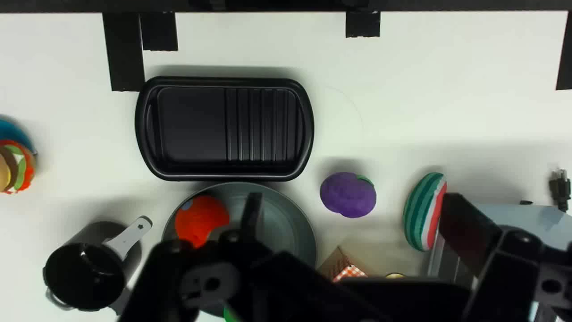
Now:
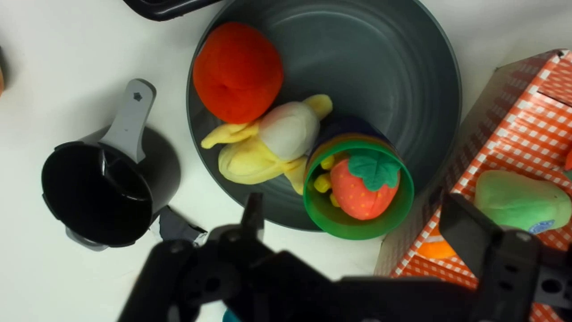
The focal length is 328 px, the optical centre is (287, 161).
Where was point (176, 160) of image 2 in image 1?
[140, 253]
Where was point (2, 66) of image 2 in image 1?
[31, 164]
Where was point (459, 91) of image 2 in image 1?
[315, 258]
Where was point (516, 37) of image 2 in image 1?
[348, 234]
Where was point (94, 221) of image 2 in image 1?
[69, 288]
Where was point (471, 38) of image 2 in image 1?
[328, 229]
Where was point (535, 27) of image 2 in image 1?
[357, 232]
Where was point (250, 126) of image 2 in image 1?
hidden
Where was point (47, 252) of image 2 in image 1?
out of view
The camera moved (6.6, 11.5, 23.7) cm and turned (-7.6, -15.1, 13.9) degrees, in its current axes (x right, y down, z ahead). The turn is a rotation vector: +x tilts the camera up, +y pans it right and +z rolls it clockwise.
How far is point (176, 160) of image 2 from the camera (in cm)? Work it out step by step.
Match in image 1: (140, 253)
Lens distortion: small
Corrected for the turn = (140, 253) rotated by (7.6, 15.1, -13.9) degrees = (255, 222)
Shift in x = 255 - 176 = 79 px
Pixels from centre = 255 - 287 = -32 px
Depth = (focal length × move right - pixels from centre × move ahead) / shift = (328 × 6.6 - (-32) × 23.7) / 79 = (2164.8 - (-758.4)) / 79 = 2923.2 / 79 = 37.0 cm
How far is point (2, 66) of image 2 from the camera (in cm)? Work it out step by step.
Match in image 1: (31, 164)
Lens distortion: small
Corrected for the turn = (31, 164) rotated by (7.6, 15.1, -13.9) degrees = (150, 166)
Shift in x = 150 - 2 = 148 px
Pixels from centre = 150 - 287 = -137 px
Depth = (focal length × move right - pixels from centre × move ahead) / shift = (328 × 6.6 - (-137) × 23.7) / 148 = (2164.8 - (-3246.9)) / 148 = 5411.7 / 148 = 36.6 cm
